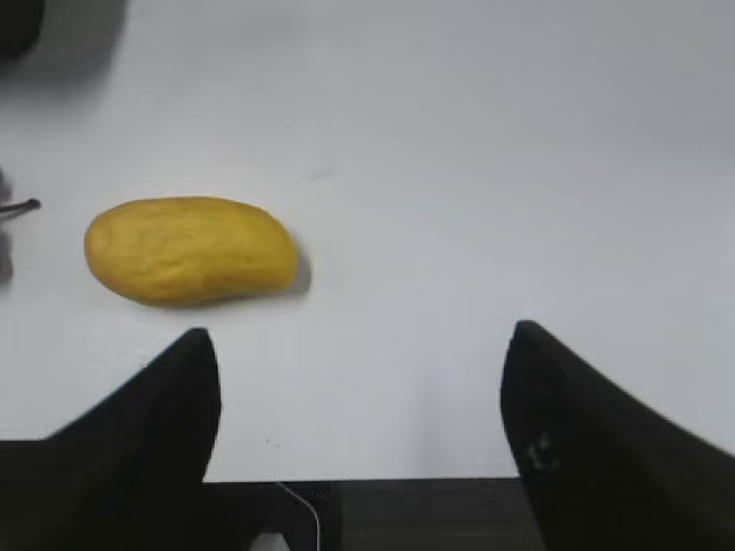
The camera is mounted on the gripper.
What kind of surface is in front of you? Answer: It is a plain, smooth white surface, like a tabletop.
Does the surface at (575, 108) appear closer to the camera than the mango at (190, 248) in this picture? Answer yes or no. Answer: No
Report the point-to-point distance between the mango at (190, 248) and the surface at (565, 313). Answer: 9.2 inches
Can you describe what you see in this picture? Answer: I see a yellow, elongated fruit-like object lying on a white surface, with dark gripper fingers at the bottom and parts of dark objects at the left edge.
